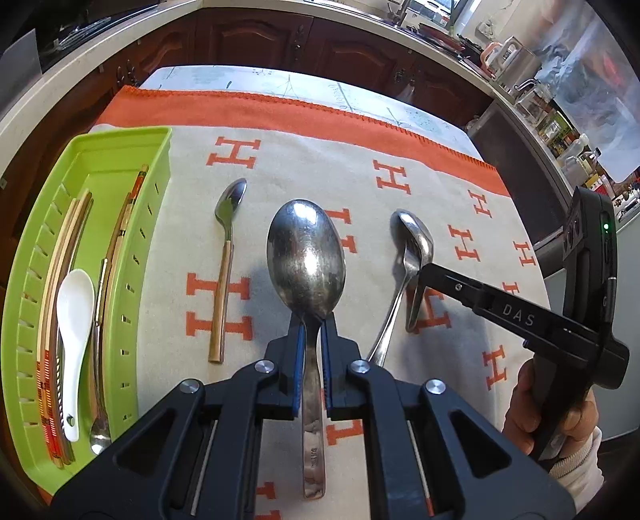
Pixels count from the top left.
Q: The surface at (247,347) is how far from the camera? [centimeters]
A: 15.0
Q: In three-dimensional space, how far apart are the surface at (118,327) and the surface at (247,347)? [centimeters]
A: 8.5
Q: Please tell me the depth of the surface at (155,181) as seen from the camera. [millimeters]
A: 152
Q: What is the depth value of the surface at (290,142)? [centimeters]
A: 24.7
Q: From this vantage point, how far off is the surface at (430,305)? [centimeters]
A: 20.4
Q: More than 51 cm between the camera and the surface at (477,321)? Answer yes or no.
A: No.
